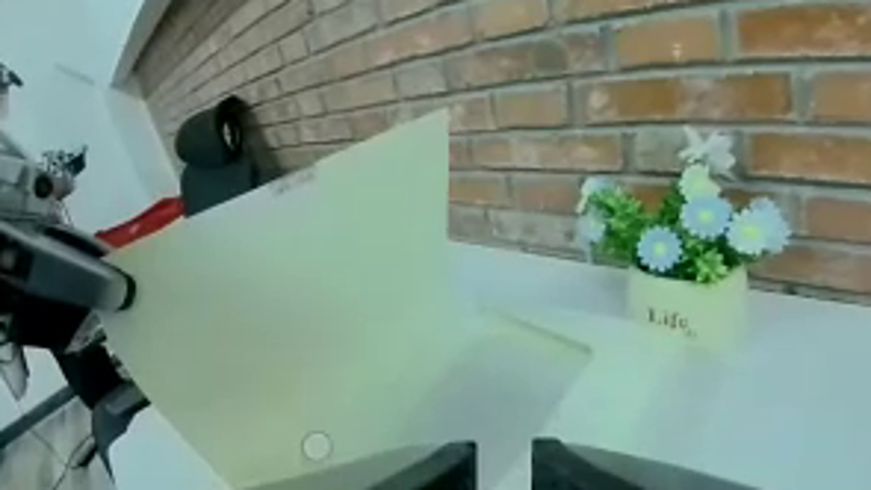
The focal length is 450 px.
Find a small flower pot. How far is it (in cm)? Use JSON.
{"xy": [710, 314], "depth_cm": 39.2}
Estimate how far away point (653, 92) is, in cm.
44.8
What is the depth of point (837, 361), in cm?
34.9
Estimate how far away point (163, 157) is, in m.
2.073
